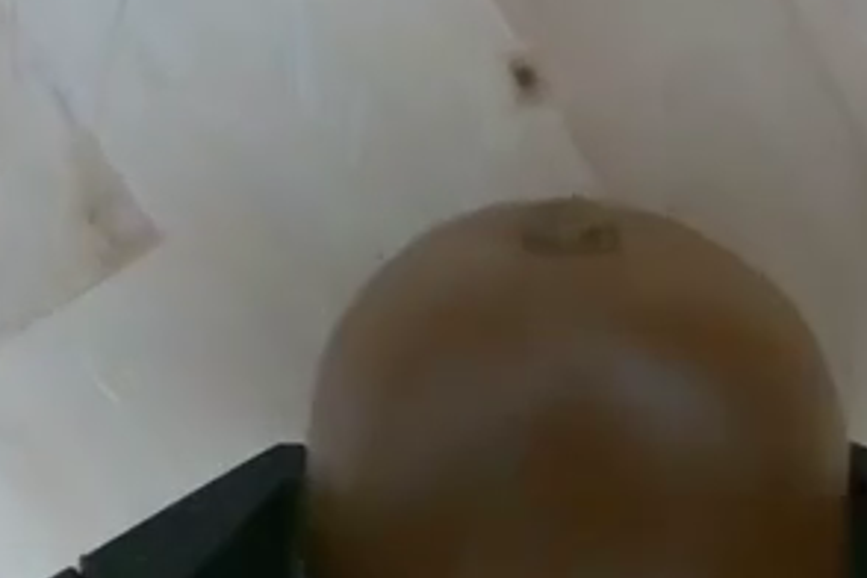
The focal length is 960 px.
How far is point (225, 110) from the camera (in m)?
0.11
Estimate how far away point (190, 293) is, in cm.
11.3
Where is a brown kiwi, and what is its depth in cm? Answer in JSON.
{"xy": [570, 496], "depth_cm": 8.6}
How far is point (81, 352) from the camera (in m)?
0.12
